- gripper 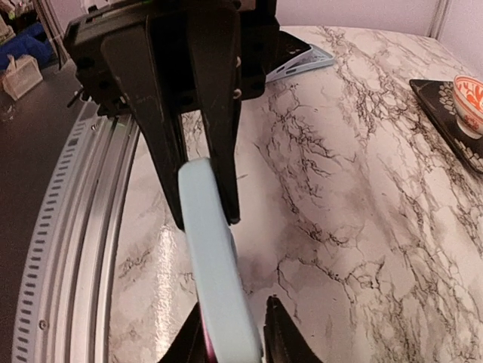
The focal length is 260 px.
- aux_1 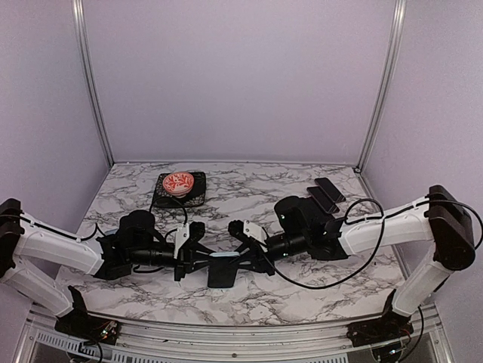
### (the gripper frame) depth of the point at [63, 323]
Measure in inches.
7

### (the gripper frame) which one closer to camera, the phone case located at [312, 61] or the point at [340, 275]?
point at [340, 275]

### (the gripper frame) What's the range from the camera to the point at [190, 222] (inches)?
3

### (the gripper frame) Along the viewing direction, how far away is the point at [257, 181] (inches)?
11

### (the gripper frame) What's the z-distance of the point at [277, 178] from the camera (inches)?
11

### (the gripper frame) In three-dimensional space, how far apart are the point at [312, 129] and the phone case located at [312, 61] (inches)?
6

